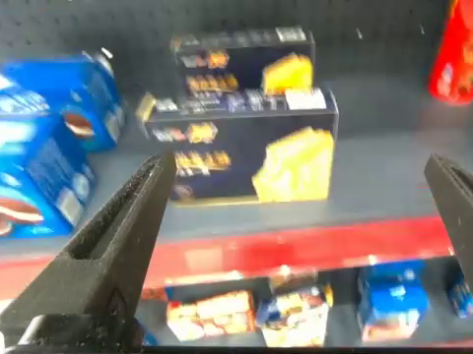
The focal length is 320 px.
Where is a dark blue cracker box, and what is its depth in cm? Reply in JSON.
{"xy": [26, 172], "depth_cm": 25.4}
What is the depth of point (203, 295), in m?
0.652
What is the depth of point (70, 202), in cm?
30.6
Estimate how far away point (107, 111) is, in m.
0.389
